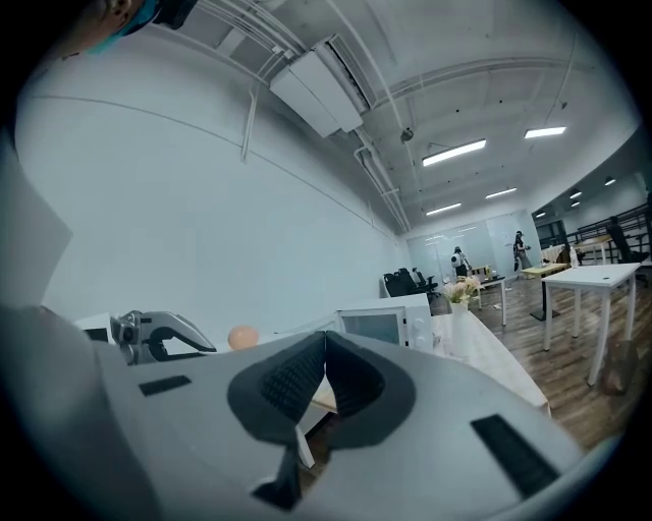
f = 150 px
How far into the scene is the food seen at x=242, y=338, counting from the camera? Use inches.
7.7 in from the camera.

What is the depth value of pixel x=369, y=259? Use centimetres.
Close to 234.2 cm.

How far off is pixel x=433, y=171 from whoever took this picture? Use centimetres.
Its depth is about 318.7 cm.

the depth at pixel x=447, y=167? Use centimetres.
296.5 cm or so.

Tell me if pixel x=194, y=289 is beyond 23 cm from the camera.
yes

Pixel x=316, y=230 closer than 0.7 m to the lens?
no

